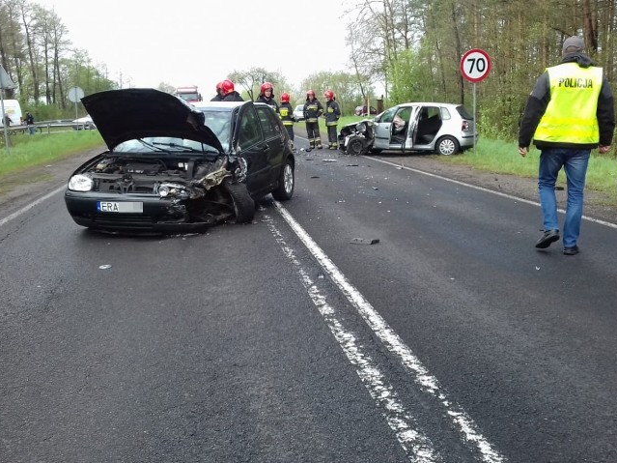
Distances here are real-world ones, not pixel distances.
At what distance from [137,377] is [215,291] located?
176 cm

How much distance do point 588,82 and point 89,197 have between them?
5.53m

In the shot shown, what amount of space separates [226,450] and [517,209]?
24.4 feet

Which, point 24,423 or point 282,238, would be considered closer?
point 24,423

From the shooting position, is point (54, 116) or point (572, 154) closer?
point (572, 154)

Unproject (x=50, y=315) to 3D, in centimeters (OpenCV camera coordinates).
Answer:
(-194, 63, 485)

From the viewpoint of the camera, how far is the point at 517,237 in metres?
7.35

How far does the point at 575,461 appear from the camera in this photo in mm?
2745

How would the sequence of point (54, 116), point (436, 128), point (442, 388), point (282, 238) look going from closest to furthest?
1. point (442, 388)
2. point (282, 238)
3. point (436, 128)
4. point (54, 116)

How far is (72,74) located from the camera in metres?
70.1

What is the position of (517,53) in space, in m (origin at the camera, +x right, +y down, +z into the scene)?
(8.33, -7.10, 25.80)

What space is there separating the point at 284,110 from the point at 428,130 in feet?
14.0

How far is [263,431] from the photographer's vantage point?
305 centimetres

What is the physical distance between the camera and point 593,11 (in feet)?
62.3

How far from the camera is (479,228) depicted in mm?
7942

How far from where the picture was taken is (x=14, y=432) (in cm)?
309

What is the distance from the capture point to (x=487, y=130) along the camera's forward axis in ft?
90.1

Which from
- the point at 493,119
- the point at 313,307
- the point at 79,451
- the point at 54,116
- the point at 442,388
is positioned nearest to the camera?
the point at 79,451

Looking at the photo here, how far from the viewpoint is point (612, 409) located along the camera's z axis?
3.20 metres

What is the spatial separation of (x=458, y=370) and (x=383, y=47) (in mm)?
45624

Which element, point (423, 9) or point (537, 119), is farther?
point (423, 9)

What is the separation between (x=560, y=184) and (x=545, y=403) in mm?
9653

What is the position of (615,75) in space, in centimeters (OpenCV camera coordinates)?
(1010, -511, 2124)
